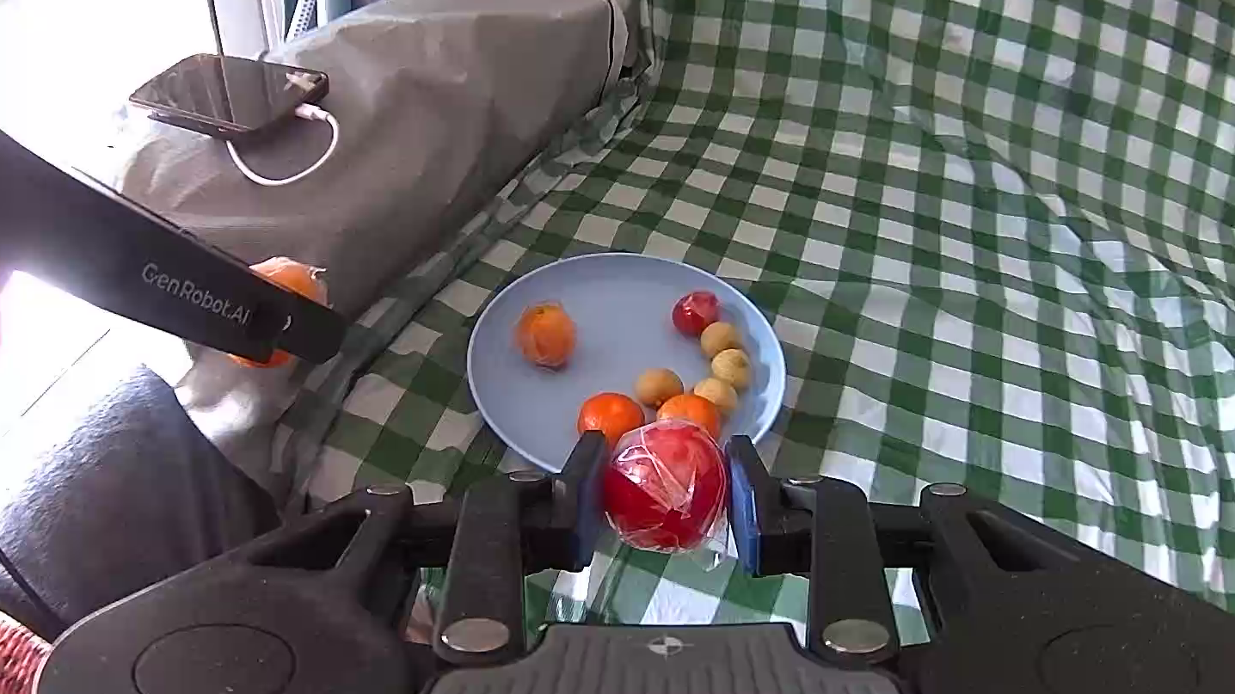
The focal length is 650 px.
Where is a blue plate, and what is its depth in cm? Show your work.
Pixel: (618, 297)
Opposite edges: (468, 378), (772, 332)
Size in the image = sqrt((772 - 468)^2 + (378 - 332)^2) = 307 px
Actual size ≈ 20.0 cm
Depth = focal length * actual size / size in the image = 650 * 20.0 / 307 = 42.3 cm
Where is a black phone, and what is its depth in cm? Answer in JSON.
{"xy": [217, 95], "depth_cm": 33.0}
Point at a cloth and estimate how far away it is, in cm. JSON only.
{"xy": [991, 100], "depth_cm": 62.8}
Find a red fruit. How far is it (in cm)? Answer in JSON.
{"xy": [666, 475], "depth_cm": 12.1}
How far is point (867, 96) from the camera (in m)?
0.658
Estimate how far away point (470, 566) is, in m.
0.071
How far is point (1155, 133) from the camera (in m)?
0.567
